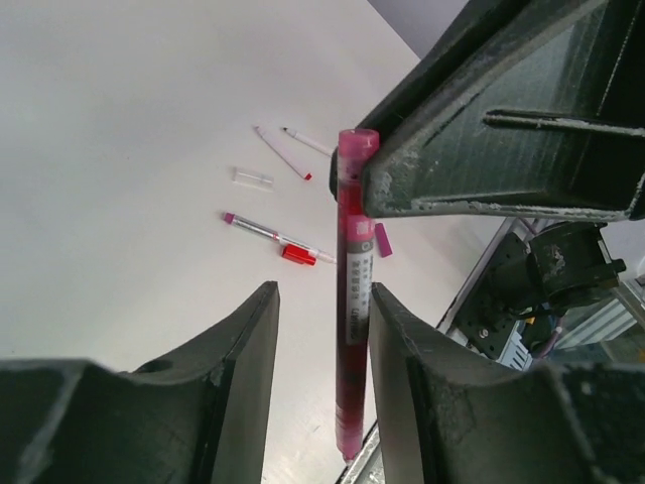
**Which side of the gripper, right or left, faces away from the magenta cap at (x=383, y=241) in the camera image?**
left

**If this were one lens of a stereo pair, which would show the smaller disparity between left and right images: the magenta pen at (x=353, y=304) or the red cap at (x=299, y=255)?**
the red cap

